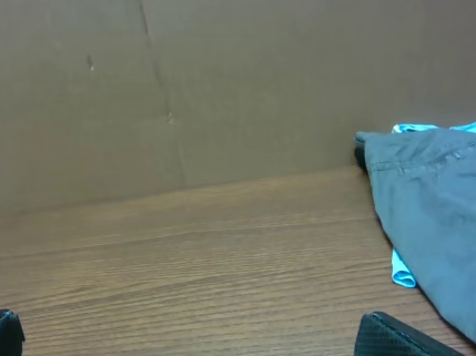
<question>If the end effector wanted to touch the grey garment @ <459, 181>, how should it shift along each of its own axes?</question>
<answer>Right by 302 millimetres; down by 77 millimetres; forward by 301 millimetres</answer>
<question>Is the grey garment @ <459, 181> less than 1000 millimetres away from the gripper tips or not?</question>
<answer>Yes</answer>
